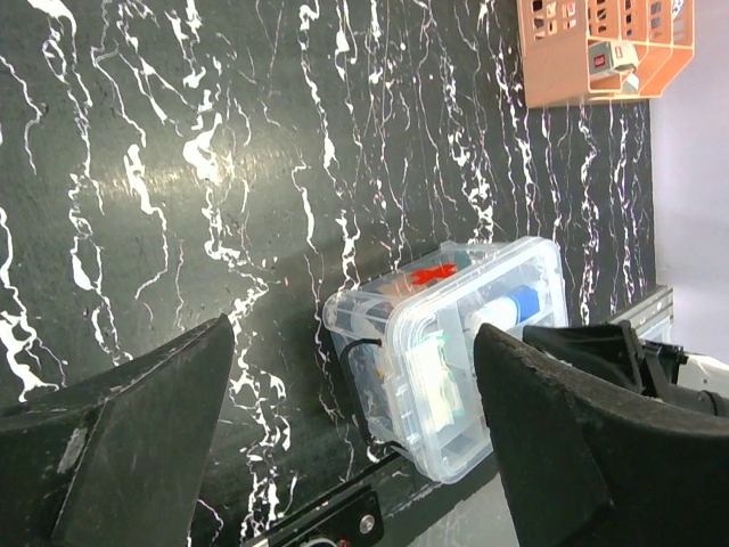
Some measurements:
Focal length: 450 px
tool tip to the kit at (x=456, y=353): 25.2 centimetres.
